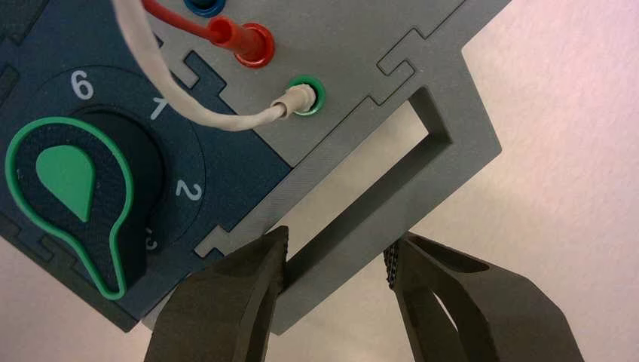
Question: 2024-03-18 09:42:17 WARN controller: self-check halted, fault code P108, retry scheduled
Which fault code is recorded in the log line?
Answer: The recorded fault code is P108.

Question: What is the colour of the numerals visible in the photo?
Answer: White

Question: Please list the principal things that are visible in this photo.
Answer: The photo shows a panel with a rotary knob, coloured sockets, plugs with cables, a grey handle and two dark gripper fingers.

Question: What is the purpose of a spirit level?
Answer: A spirit level is used to determine whether a surface is horizontal or vertical.

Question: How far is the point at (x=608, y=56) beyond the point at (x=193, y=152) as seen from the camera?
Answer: Approximately 69 millimeters.

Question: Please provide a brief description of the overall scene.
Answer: A grey and dark blue panel lies at an angle on a pale surface, with a rotary knob on the left and plugged-in cables near the top. A grey handle with a long opening runs along one edge of the panel. Two dark gripper fingers extend into the view from the bottom, close to the handle.

